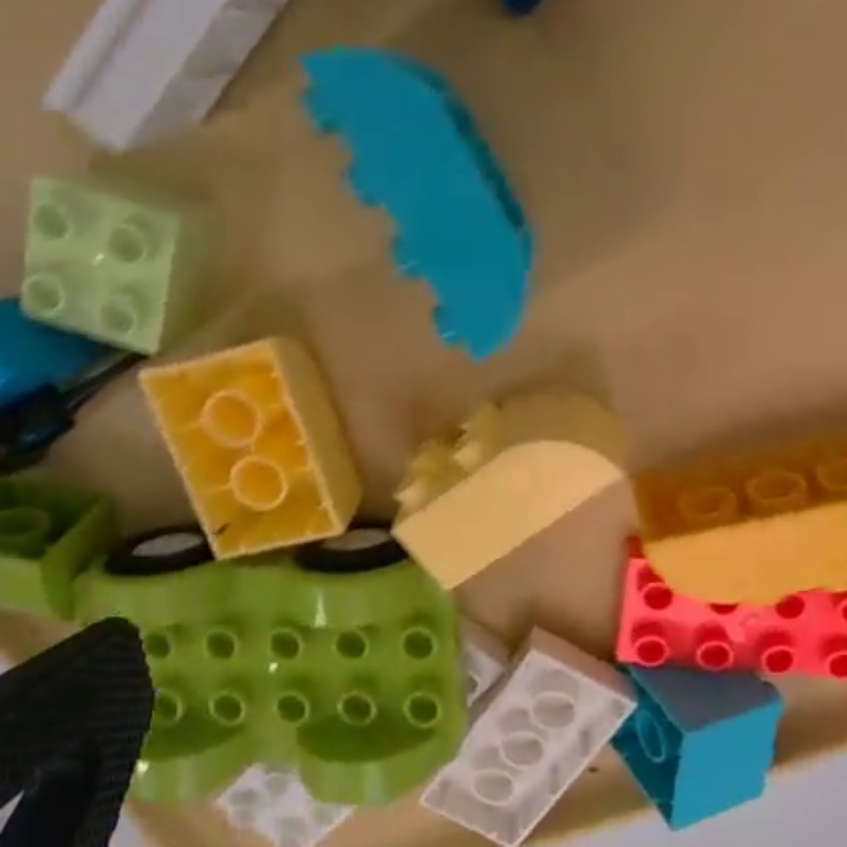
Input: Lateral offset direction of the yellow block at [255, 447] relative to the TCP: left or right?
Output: left
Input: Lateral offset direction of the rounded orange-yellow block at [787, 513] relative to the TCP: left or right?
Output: right
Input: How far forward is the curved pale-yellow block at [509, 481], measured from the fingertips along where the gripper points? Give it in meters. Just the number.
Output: 0.067
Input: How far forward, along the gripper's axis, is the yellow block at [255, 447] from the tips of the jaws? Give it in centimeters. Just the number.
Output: 8.2
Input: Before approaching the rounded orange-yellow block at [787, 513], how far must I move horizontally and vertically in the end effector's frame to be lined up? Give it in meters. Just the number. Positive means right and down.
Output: 0.056, 0.026
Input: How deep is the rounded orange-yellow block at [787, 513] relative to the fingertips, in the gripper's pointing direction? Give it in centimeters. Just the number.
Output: 6.5
